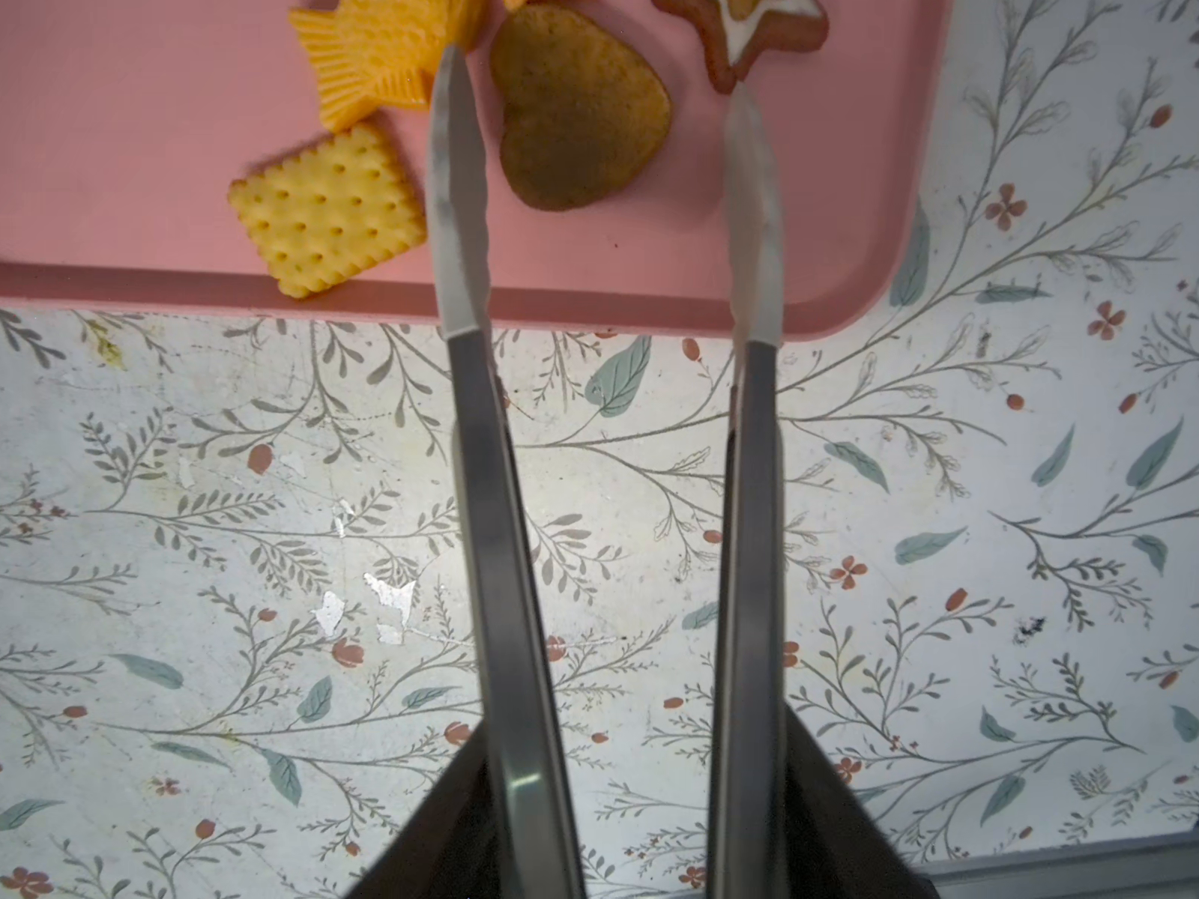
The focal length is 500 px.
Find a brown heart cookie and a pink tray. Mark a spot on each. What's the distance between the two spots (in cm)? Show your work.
Brown heart cookie: at (580, 117), depth ≈ 14.2 cm
Pink tray: at (67, 117), depth ≈ 14.0 cm
Gap in the image plane ≈ 14.4 cm
Depth gap = 14.2 − 14.0 = 0.2 cm
Straight-line distance = √(gap in the image plane² + depth gap²) = √(14.4² + 0.2²) = 14.4 cm
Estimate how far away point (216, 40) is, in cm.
13.9
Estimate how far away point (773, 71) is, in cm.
15.4
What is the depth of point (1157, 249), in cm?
18.6
